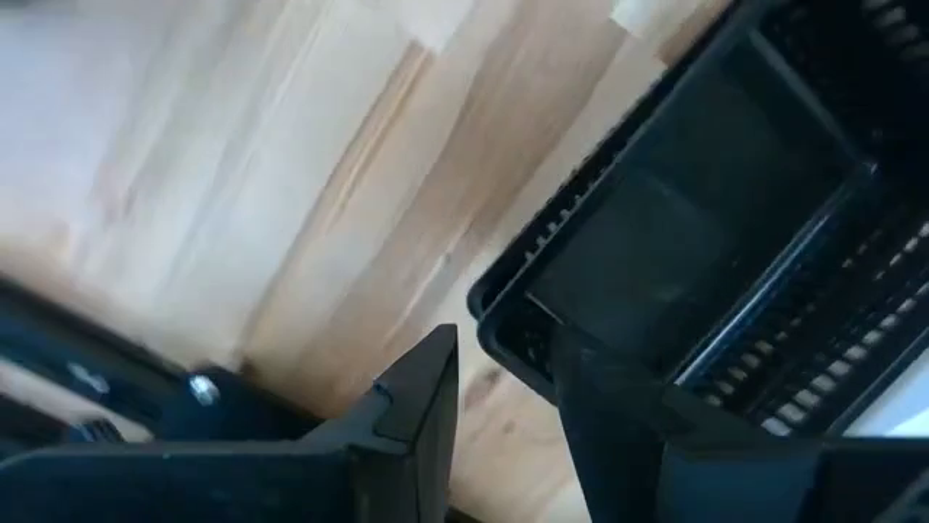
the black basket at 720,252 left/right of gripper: right
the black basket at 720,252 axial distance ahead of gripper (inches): 4
